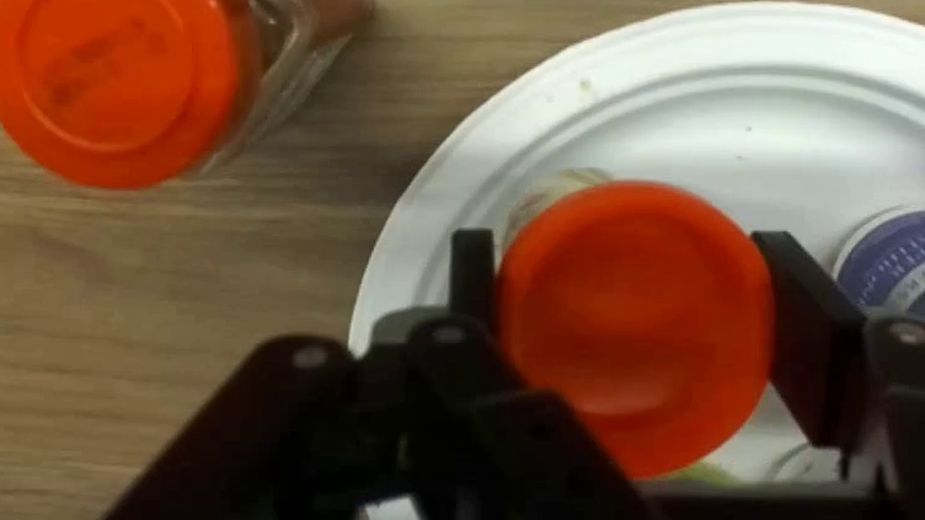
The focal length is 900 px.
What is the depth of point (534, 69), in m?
0.230
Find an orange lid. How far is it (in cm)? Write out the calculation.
Pixel: (634, 271)
Edges: (538, 215), (750, 413)
Apparent size = sqrt((750 - 538)**2 + (413 - 215)**2) = 290 px
True size ~ 5.1 cm
Depth = focal length * true size / apparent size = 900 * 5.1 / 290 = 15.8 cm
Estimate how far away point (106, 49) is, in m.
0.145
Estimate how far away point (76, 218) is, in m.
0.267
